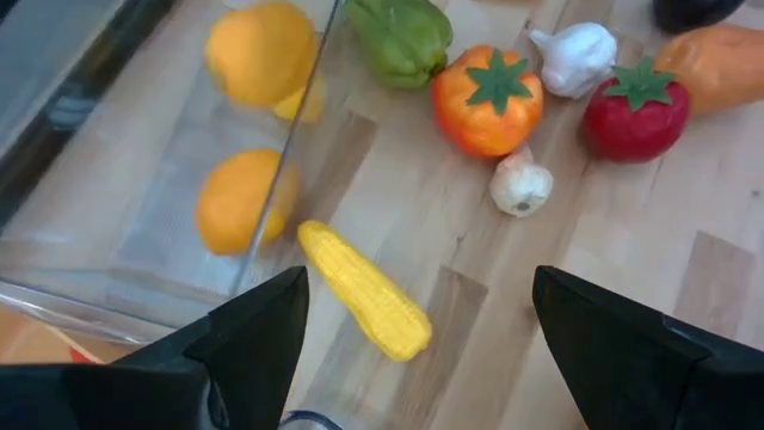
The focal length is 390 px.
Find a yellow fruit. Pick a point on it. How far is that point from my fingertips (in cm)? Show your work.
Where the fingertips would meet: at (421, 287), depth ≈ 11.0 cm
Yellow fruit: at (260, 49), depth ≈ 23.1 cm
Ahead = object depth − fingertip depth = 23.1 − 11.0 = 12.1 cm
Right of the fingertips ≈ -8.5 cm
Down from the fingertips ≈ -12.1 cm
Straight-line distance = √(ahead² + right² + down²) = √(12.1² + (-8.5)² + (-12.1)²) = 19.1 cm
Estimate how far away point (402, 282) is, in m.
0.294
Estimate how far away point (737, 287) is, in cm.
29.3
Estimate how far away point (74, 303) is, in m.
0.196
